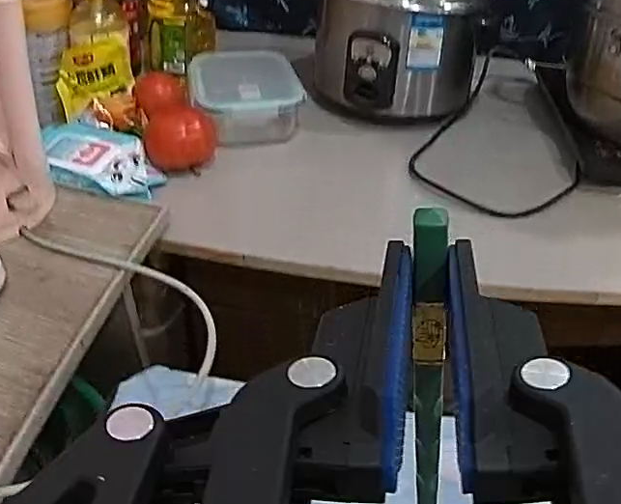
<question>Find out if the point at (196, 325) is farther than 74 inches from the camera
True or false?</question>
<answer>False</answer>
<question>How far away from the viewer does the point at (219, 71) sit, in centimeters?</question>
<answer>The camera is 78.6 centimeters from the point at (219, 71).</answer>
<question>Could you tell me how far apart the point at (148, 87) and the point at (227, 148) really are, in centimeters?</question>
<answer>It's about 13.3 centimeters.</answer>
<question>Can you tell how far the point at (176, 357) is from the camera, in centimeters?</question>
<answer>It's about 88.7 centimeters away.</answer>
